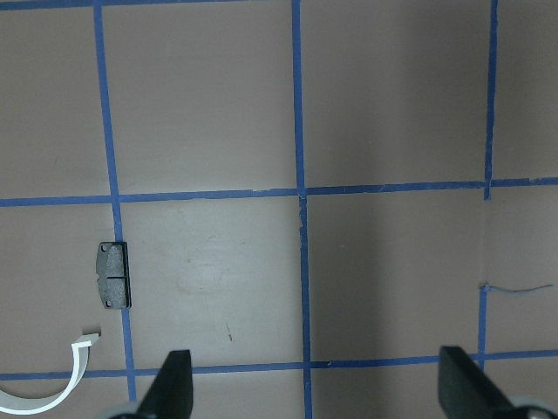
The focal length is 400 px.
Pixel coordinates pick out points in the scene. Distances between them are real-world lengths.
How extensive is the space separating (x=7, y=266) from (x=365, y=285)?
472 mm

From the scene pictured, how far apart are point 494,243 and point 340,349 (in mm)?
250

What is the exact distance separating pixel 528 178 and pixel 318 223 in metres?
0.28

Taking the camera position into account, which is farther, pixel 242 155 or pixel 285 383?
pixel 285 383

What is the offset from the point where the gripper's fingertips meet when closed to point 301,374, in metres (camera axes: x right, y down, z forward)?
(0.015, 0.166, 0.396)

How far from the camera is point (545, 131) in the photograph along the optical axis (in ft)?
1.70

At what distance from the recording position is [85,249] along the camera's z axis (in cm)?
52.6

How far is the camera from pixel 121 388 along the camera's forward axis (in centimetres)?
55.4

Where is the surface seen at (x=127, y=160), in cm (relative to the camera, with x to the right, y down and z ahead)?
(-19.4, -6.4, 51.1)

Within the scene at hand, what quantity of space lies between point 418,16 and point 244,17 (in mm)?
213

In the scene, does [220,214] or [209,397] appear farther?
[209,397]

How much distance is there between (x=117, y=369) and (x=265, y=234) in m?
0.28

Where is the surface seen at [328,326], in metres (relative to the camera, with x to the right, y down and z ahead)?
(0.064, 0.157, 0.547)

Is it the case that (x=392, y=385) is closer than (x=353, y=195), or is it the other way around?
(x=353, y=195)

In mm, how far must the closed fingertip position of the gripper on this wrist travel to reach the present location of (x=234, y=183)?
377

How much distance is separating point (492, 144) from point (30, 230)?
1.981 ft

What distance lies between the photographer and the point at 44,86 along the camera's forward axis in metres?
0.50

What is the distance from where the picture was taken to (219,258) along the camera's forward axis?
0.53 meters

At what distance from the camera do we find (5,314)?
0.54m

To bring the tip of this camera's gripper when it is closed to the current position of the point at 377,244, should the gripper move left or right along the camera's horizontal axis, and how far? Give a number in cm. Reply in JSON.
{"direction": "right", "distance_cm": 11.4}

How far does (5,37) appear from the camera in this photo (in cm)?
48.7

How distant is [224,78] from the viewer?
50.0 centimetres

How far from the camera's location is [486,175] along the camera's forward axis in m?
0.52

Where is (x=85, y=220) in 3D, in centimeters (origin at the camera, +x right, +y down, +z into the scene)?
(-25.2, 1.2, 52.1)

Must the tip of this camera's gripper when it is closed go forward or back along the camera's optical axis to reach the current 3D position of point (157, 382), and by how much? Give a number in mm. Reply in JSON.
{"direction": "back", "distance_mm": 40}
